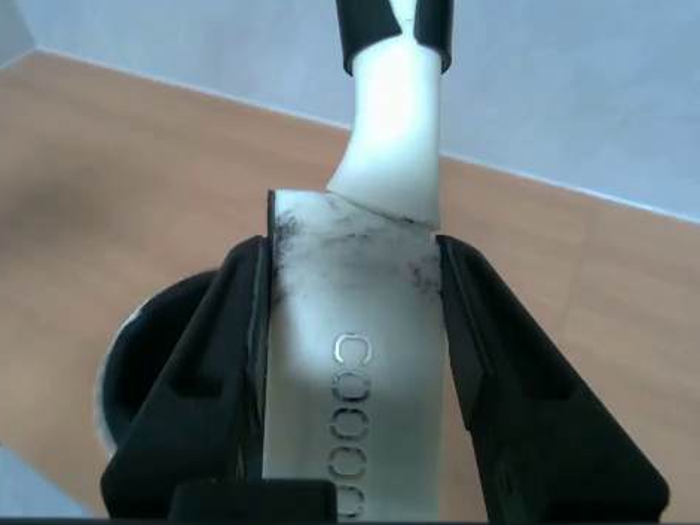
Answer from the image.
> What is the distance between the camera and point (532, 145)? [cm]
61.6
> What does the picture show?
Black gripper jaws hold a pale, flat object marked with a column of letter-like shapes, with a white piece with black parts beyond it and a dark round opening on a wood-toned surface.
> does the camera sit more than 8 cm from the point at (394, 118)
Yes or no?
Yes.
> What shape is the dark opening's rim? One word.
Round
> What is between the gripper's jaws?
A pale, flat object
